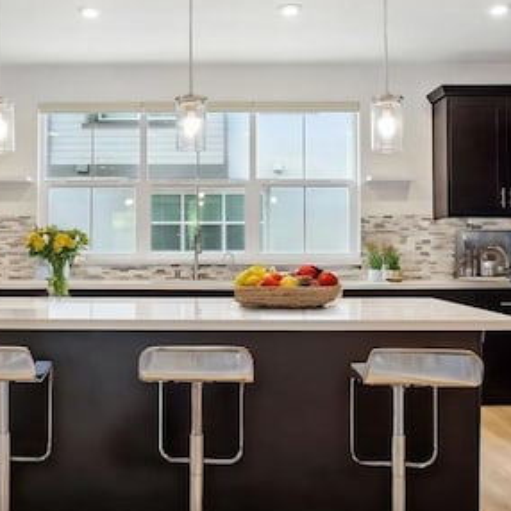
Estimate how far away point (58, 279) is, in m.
3.60
